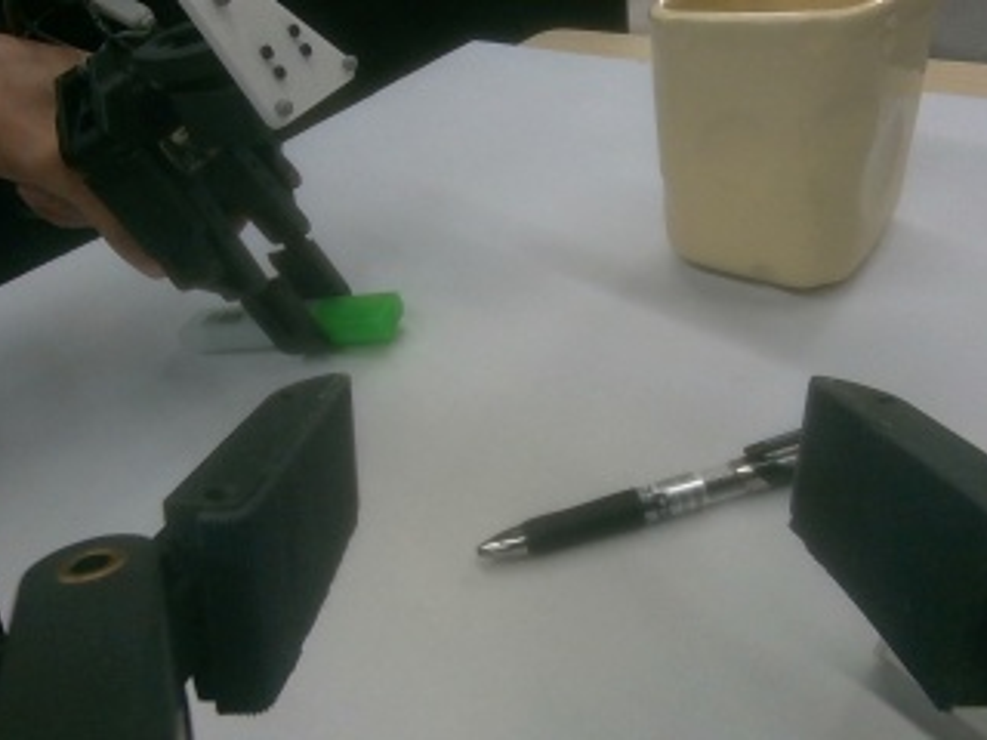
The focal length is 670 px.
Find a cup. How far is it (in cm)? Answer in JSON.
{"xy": [791, 75], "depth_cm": 21.7}
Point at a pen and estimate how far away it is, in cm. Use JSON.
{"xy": [640, 507], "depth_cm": 21.0}
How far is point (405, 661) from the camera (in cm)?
19.9
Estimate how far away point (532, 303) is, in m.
0.313
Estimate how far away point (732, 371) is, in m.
0.256
